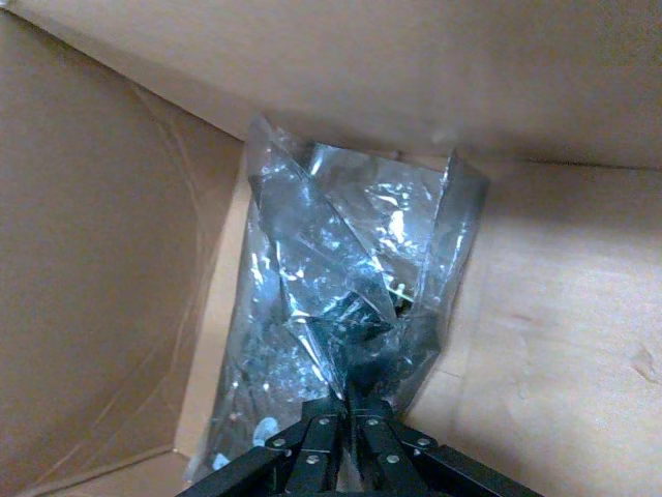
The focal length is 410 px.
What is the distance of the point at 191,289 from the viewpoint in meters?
0.284

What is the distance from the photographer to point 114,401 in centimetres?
24.8

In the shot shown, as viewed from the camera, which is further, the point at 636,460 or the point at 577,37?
the point at 636,460

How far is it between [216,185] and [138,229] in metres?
0.065

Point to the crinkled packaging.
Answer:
(341, 322)

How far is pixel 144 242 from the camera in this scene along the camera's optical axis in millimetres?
245

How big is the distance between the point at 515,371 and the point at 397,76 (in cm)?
15.4

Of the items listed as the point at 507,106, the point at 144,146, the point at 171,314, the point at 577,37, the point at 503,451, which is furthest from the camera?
the point at 171,314

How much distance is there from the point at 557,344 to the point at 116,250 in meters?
0.241

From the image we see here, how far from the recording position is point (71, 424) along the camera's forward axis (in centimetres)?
22.8

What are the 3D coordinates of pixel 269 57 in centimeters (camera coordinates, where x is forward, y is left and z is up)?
(15.8, 2.3, 7.4)

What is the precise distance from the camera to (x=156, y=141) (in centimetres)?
23.8

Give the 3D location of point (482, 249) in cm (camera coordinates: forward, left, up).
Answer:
(22.1, -8.4, -0.1)

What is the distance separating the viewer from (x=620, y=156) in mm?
181

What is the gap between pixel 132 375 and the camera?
10.08 inches

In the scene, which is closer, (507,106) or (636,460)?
(507,106)

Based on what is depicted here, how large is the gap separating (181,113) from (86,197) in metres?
0.076

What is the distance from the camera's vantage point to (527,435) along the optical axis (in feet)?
0.655
